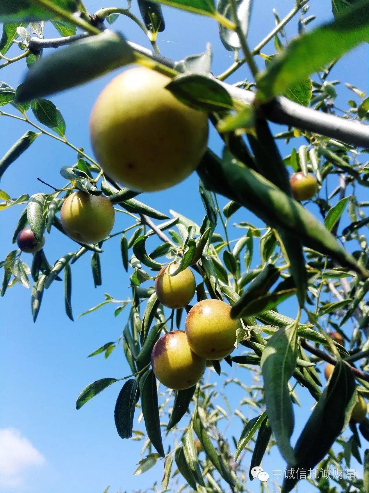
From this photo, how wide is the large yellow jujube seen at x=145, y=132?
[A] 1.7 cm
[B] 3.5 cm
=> B
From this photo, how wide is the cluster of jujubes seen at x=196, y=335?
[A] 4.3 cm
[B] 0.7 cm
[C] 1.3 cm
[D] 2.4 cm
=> A
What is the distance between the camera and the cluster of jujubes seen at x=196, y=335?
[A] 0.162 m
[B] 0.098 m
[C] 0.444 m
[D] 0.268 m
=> D
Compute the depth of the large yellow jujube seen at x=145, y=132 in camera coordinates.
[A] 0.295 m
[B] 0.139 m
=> B
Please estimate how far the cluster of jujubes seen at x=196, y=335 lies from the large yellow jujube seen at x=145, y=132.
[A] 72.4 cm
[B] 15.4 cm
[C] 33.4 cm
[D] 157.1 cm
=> B
